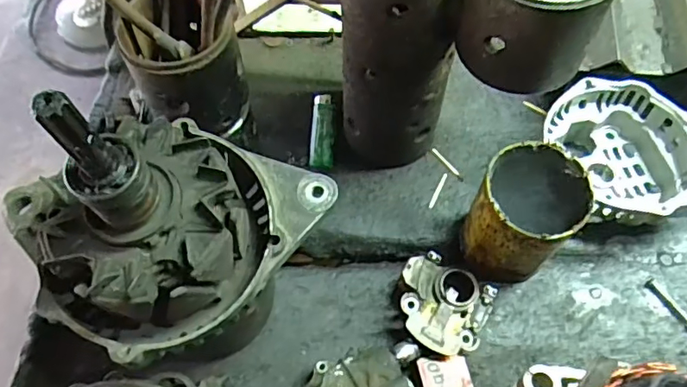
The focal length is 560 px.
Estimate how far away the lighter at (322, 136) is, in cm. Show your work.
Opposite edges: (325, 93), (321, 169)
Real span ≈ 7.4 cm
Span in the image = sqrt((325 - 321)^2 + (169 - 93)^2) = 76 px
Distance = focal length * real span / span in the image = 560 * 7.4 / 76 = 54.5 cm
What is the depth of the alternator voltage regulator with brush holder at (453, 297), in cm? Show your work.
Opposite edges: (400, 275), (485, 323)
Real span ≈ 7.9 cm
Span in the image = sqrt((485 - 400)^2 + (323 - 275)^2) = 98 px
Distance = focal length * real span / span in the image = 560 * 7.9 / 98 = 45.1 cm
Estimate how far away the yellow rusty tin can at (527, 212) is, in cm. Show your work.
Opposite edges: (577, 160), (469, 268)
Real span ≈ 11.8 cm
Span in the image = sqrt((577 - 469)^2 + (268 - 160)^2) = 153 px
Distance = focal length * real span / span in the image = 560 * 11.8 / 153 = 43.2 cm
